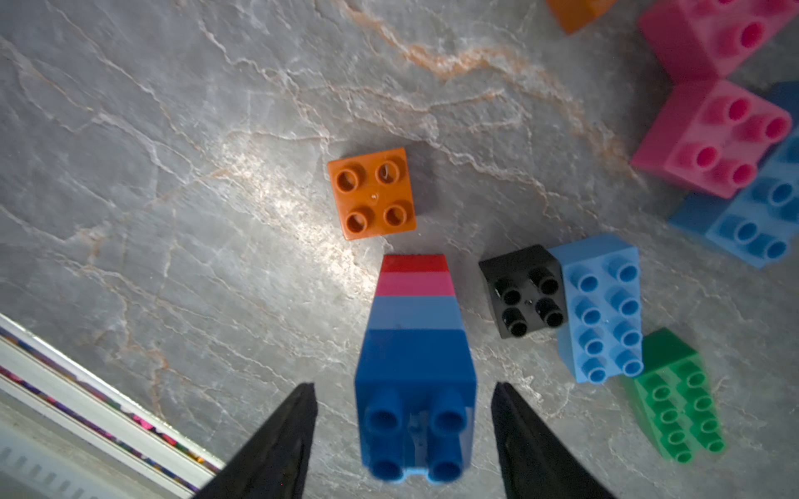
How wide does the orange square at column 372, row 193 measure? Probably around 3.1 cm.
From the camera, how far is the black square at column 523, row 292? The camera is 12.6 cm from the black square at column 523, row 292.
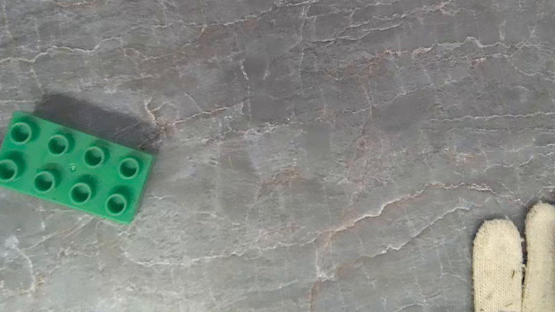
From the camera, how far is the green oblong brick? The camera is 19.1 cm from the green oblong brick.
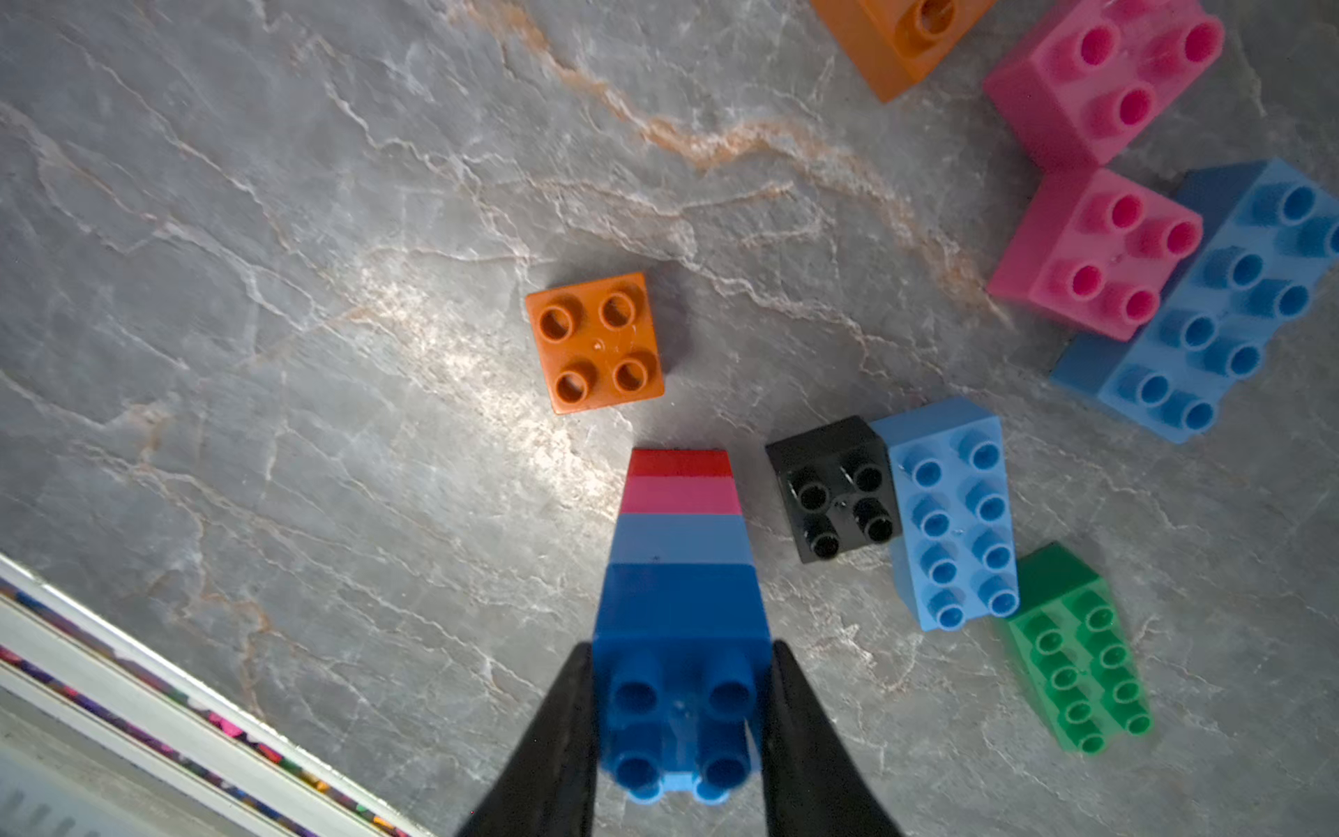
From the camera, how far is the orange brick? The camera is 12.3 cm from the orange brick.
